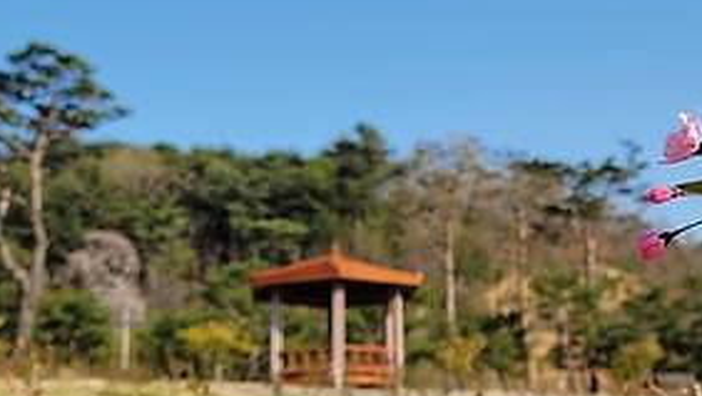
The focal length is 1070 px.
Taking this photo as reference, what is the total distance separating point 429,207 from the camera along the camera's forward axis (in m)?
44.9

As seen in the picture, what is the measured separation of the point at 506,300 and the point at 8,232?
17861 mm

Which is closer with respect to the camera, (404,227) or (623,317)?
(623,317)

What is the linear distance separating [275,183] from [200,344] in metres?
16.7

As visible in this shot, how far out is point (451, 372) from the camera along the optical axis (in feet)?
66.8

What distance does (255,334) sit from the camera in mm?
28935

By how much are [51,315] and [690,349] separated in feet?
56.1

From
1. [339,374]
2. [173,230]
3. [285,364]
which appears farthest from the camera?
[173,230]

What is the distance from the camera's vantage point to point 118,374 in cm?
1969

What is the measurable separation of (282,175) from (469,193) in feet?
32.0

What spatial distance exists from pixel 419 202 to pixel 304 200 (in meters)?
5.98

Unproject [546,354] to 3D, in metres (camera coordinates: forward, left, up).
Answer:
(33.42, -6.19, -5.00)

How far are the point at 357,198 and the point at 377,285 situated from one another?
2121cm

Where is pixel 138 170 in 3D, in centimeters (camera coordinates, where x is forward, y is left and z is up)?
(5319, 988, 122)

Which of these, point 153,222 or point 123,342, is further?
point 153,222

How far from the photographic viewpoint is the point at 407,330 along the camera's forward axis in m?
28.4

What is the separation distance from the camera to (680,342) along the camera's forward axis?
84.5 feet

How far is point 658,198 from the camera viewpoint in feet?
4.18

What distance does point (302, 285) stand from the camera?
21894 mm

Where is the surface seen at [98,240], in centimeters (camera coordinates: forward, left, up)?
(4054, 895, -159)

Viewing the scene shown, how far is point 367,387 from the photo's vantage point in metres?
21.1

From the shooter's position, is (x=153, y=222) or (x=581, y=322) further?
(x=153, y=222)

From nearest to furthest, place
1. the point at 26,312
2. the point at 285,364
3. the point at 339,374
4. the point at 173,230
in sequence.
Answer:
the point at 339,374 < the point at 285,364 < the point at 26,312 < the point at 173,230
